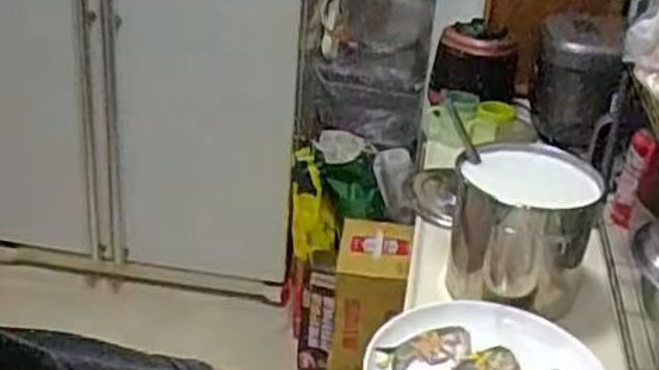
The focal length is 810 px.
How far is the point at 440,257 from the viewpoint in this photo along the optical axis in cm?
139.1

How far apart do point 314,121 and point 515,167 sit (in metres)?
1.436

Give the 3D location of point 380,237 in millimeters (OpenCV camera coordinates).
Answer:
(115, 116, 1817)

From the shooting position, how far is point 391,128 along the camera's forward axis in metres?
2.495

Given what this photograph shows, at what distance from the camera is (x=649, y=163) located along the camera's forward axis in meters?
1.173

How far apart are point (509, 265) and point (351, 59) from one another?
1344mm

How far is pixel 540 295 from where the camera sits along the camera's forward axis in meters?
1.143

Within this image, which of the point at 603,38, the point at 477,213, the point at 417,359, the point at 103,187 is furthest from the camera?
the point at 103,187

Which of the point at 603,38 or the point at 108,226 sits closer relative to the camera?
the point at 603,38

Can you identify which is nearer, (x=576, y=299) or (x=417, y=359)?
(x=417, y=359)

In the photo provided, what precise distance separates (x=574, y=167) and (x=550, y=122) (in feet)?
1.978

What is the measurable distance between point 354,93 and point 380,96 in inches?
3.21

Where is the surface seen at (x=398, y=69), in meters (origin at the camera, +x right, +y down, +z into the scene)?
(0.207, -0.344, 2.389)

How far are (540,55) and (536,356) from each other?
85.5cm

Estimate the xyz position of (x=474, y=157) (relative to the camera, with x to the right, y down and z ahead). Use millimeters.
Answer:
(210, -40, 1161)

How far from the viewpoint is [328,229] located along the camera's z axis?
2.336 metres

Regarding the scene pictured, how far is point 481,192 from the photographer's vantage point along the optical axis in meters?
1.121

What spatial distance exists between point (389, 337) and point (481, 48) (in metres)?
0.844

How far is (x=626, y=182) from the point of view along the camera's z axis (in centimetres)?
122.8

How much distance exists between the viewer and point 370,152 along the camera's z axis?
2265mm

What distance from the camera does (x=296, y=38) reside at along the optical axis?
239.9 cm

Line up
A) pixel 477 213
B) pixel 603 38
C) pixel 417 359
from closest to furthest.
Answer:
pixel 417 359 < pixel 477 213 < pixel 603 38
